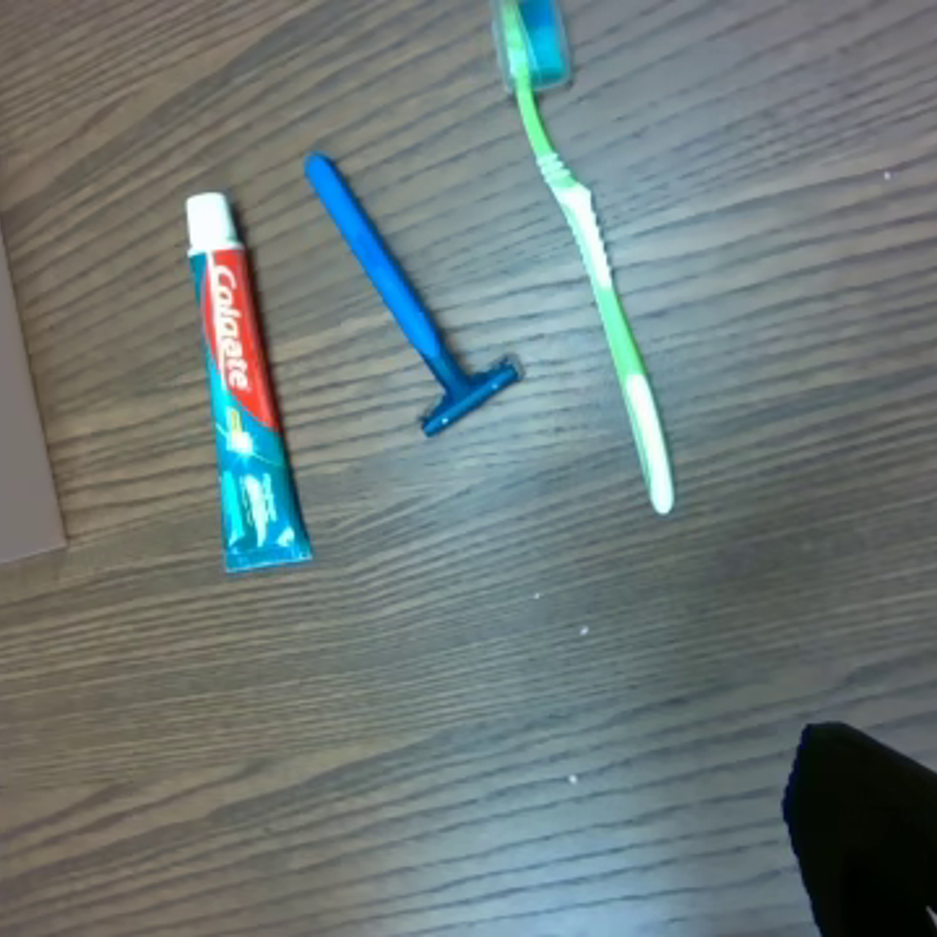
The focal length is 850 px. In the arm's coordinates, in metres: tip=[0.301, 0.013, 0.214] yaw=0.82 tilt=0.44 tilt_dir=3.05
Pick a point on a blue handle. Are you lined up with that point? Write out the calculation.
Blue handle: pixel (334, 193)
Where the gripper would land: (548, 511)
Offset right in the picture ≈ -0.080 m
Offset up in the picture ≈ 0.117 m
Picture right, in the arm's axes = (cos(yaw), sin(yaw)) = (cos(0.82), sin(0.82)) = (0.682, 0.731)
Picture up, in the arm's axes = (-sin(yaw), cos(yaw)) = (-0.731, 0.682)
Move = offset right * picture right + offset up * picture up = -0.080 * (0.682, 0.731) + 0.117 * (-0.731, 0.682) = (-0.140, 0.021) m
Goal = tip + move = (0.301, 0.013) + (-0.140, 0.021) = (0.161, 0.034) m
Distance to move = sqrt((-0.140)^2 + 0.021^2) = 0.142 m
Lined up (within 0.02 m)? 0.142 >= 0.02, so no
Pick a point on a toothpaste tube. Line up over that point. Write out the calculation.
Toothpaste tube: pixel (269, 542)
Where the gripper would land: (548, 511)
Offset right in the picture ≈ -0.106 m
Offset up in the picture ≈ -0.015 m
Picture right, in the arm's axes = (cos(yaw), sin(yaw)) = (cos(0.82), sin(0.82)) = (0.682, 0.731)
Picture up, in the arm's axes = (-sin(yaw), cos(yaw)) = (-0.731, 0.682)
Move = offset right * picture right + offset up * picture up = -0.106 * (0.682, 0.731) + (-0.015) * (-0.731, 0.682) = (-0.061, -0.088) m
Goal = tip + move = (0.301, 0.013) + (-0.061, -0.088) = (0.240, -0.075) m
Distance to move = sqrt((-0.061)^2 + (-0.088)^2) = 0.107 m
Lined up to begin with (within 0.02 m)? 0.107 >= 0.02, so no
